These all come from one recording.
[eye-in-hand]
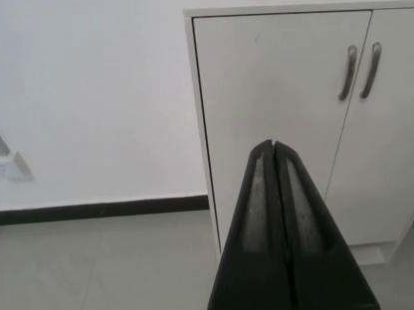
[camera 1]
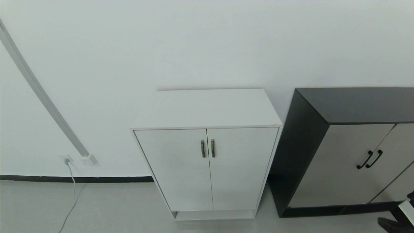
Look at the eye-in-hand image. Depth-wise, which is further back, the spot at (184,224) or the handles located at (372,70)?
the spot at (184,224)
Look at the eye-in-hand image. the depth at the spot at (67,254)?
108.2 cm
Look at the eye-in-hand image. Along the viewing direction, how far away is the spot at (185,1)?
65.2 cm
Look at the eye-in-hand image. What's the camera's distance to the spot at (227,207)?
69.8 cm
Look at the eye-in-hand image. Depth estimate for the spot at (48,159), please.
98.9 cm
